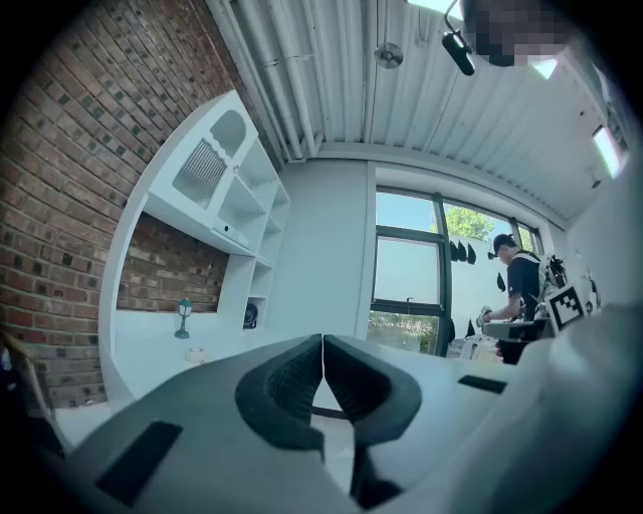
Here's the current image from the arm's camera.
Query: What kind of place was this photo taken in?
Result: It is an indoor room with a brick wall, white shelving and large windows.
Query: How far away from the viewer does the point at pixel (248, 316) sit?
Result: Around 0.99 m.
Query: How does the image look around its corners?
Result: Dark, with heavy vignetting.
Query: How far away does the point at (397, 361) sit from the point where this was shot?
Result: 0.06 m or so.
Query: Report the depth value at the point at (357, 316).
Result: It's 1.23 m away.
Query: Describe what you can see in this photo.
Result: A dark two-fingered gripper is in the foreground of a wide-angle view of a room. On the left, a white cabinet with shelves stands against a brick wall, with a small lantern on its lower surface. On the right, someone in a dark cap and dark top stands near large windows, under a white corrugated ceiling.
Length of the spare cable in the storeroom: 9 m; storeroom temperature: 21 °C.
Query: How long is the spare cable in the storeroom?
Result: 9 m
Query: Say whether the point at (438, 328) is located less than 0.6 m from the camera that shot this.
Result: no
